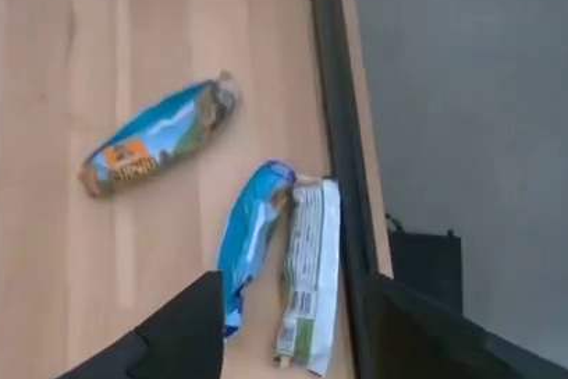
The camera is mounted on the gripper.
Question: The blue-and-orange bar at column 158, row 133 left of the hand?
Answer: Yes

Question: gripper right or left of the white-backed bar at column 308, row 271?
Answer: Left

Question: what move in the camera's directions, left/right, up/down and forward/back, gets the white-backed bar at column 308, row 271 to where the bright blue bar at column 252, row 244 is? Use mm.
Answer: Left 37 millimeters; up 18 millimeters; back 1 millimeter

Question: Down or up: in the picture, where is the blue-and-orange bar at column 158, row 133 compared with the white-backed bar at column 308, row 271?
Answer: Up

